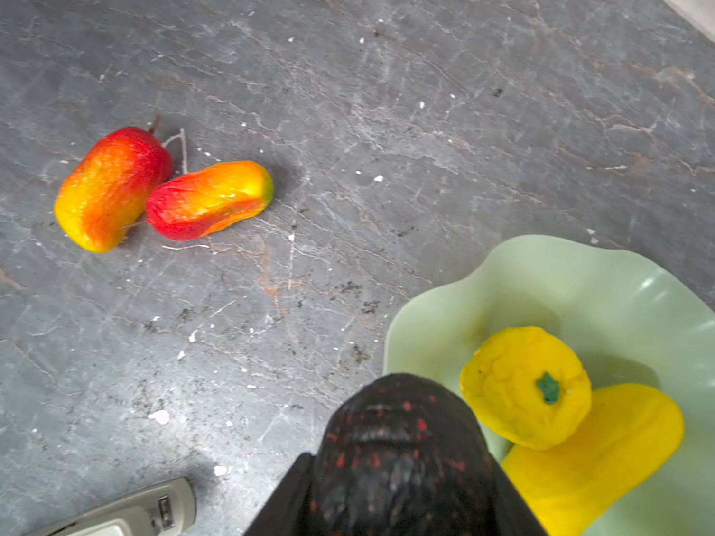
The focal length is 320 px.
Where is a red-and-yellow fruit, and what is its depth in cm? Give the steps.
Location: (222, 194)
Endpoints: (150, 223), (269, 175)
Size in the image = √((269 - 150)² + (223 - 175)²) = 128 px
Real size ≈ 8.0 cm
Distance from the camera = focal length · real size / size in the image = 320 · 8.0 / 128 = 20.0 cm
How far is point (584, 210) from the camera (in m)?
0.250
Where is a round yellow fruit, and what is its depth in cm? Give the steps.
Location: (513, 374)
Endpoints: (494, 430), (563, 343)
Size in the image = √((563 - 494)² + (430 - 343)²) = 111 px
Real size ≈ 5.9 cm
Distance from the camera = focal length · real size / size in the image = 320 · 5.9 / 111 = 17.0 cm
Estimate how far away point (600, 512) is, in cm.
16.7
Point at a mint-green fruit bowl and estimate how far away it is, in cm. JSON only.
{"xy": [706, 516], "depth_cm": 17.7}
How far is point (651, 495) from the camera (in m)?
0.193
